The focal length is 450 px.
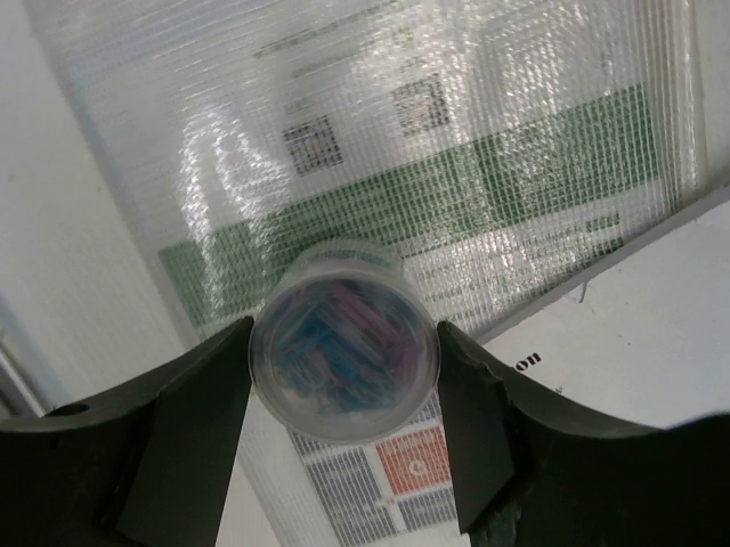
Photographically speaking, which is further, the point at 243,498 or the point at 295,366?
the point at 243,498

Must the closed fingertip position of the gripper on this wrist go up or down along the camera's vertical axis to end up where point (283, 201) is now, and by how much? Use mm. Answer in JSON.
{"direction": "up", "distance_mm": 50}

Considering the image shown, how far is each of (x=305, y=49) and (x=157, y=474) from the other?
156mm

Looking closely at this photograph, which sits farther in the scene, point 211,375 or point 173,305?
point 173,305

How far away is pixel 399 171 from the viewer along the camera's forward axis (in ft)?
0.603

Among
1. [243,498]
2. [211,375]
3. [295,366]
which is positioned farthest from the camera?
[243,498]

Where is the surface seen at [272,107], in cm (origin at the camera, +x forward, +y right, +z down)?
(17.9, -3.7, -6.9)

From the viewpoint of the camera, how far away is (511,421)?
0.075 meters

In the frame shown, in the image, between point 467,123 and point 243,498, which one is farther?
point 243,498

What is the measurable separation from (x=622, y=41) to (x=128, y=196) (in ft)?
0.685

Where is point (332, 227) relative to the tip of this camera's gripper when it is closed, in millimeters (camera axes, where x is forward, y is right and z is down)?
(42, -8, -39)

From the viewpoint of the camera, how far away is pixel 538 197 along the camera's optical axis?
0.184 meters

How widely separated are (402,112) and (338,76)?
28 mm

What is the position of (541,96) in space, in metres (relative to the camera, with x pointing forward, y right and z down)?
(0.173, 0.069, -0.072)

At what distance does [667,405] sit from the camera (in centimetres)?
19.8

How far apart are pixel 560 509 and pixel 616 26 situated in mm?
178

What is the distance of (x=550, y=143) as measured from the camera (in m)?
0.178

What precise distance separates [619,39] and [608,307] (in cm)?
10.4

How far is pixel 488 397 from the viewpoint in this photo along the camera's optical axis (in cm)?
8.8

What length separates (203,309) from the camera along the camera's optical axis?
20.6 centimetres

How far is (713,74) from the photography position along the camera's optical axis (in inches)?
6.76

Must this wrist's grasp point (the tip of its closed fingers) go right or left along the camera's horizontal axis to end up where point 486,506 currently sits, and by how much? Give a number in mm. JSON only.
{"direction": "right", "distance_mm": 31}

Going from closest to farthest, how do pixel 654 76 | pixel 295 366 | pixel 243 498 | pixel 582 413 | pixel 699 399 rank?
pixel 582 413, pixel 295 366, pixel 654 76, pixel 699 399, pixel 243 498

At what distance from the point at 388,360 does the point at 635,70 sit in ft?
0.479

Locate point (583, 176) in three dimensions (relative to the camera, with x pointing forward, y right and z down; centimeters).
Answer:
(18.1, 8.9, -4.2)

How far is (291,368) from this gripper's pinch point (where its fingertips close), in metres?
0.022

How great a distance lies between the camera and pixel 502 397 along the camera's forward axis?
8.3cm
